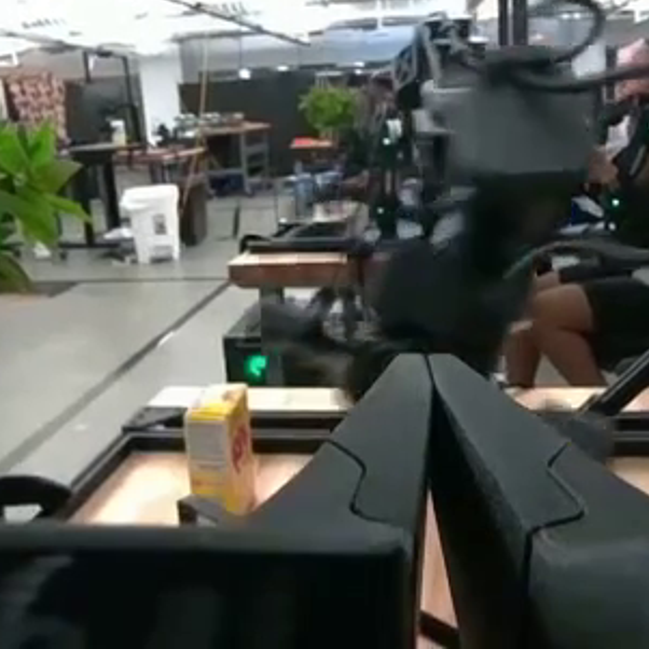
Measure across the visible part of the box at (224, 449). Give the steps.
True size: about 5.9 cm
Edge pixels: (186, 454), (250, 447)
Apparent size = sqrt((250 - 186)^2 + (454 - 447)^2) = 64 px
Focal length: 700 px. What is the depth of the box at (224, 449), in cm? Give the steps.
Depth = focal length * true size / apparent size = 700 * 5.9 / 64 = 64.5 cm
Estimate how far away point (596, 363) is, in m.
2.037
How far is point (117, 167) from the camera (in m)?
5.965
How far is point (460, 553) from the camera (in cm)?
8.4
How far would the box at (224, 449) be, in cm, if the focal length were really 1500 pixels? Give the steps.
Depth = focal length * true size / apparent size = 1500 * 5.9 / 64 = 138.3 cm
